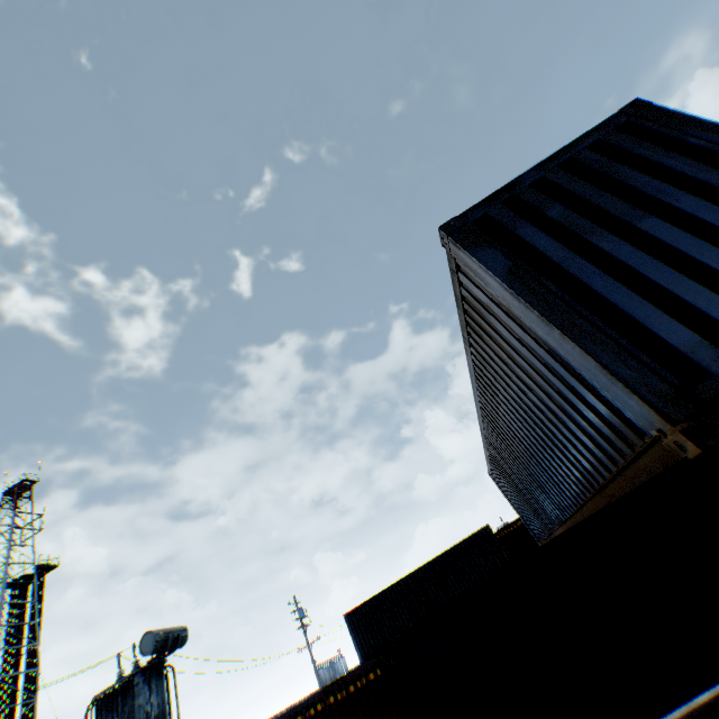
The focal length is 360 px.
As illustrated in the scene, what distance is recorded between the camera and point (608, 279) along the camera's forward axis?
3078 mm

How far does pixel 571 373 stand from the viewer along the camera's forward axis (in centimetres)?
337

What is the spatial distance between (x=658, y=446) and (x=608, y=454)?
1.00 metres

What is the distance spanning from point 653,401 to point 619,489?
6.21 feet

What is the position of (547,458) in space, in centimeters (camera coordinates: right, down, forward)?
(300, 158, 572)

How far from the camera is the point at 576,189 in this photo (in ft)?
12.0

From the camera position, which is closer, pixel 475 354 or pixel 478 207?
pixel 478 207

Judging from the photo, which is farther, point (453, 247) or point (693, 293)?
point (453, 247)

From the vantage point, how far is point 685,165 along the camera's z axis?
11.0 feet

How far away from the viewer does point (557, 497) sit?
255 inches

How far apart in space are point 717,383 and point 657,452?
26.6 inches

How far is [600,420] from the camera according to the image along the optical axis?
3.37m

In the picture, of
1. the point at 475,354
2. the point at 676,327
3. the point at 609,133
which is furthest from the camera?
the point at 475,354

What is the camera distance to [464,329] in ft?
18.3

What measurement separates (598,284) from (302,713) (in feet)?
59.8

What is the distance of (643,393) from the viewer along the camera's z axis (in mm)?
2553

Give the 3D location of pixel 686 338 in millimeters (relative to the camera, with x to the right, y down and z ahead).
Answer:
(2411, -153, 2646)

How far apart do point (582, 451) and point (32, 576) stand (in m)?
57.2

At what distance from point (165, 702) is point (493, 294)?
18726 mm

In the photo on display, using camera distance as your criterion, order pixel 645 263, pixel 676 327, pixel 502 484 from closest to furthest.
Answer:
pixel 676 327, pixel 645 263, pixel 502 484

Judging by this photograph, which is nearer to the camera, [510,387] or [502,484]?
[510,387]

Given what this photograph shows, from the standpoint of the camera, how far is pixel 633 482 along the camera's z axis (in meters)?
3.48

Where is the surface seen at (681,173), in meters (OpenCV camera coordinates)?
(3.00, -1.73, 3.35)
